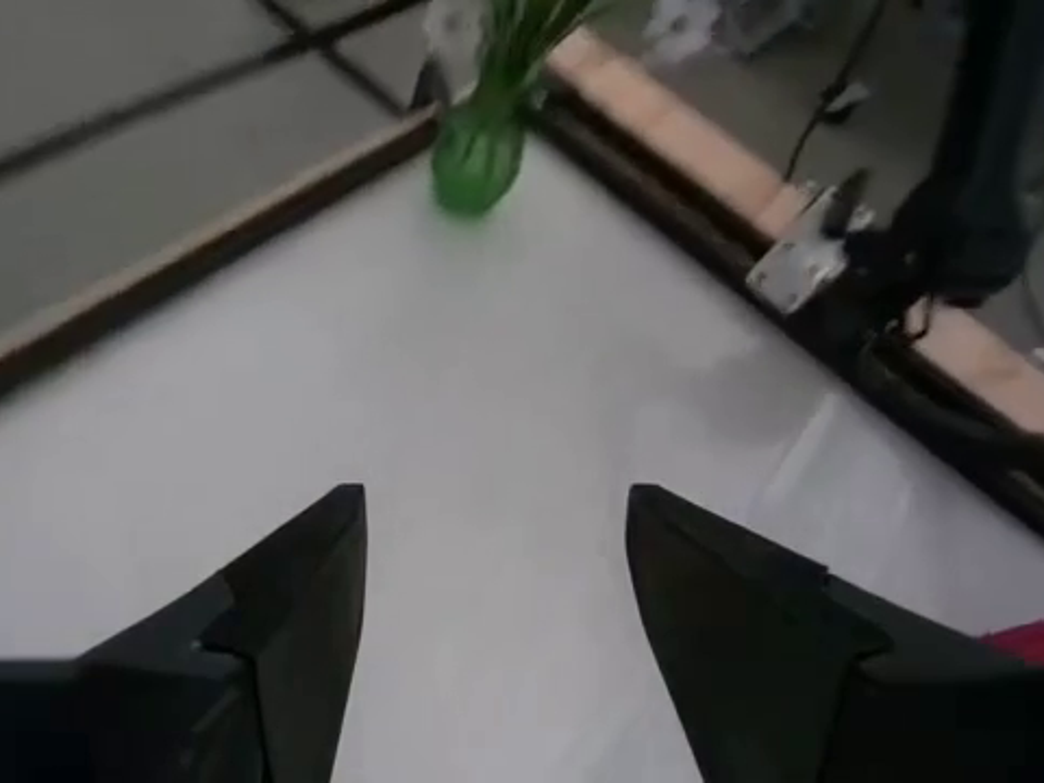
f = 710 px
(1) Could a parallel gripper set to 9.1 centimeters close around the green vase at pixel <479, 151>? (yes/no)
Solution: yes
(2) What's the range from the camera to the green vase at pixel <479, 151>? No need to be exact.
Solution: 55 centimeters
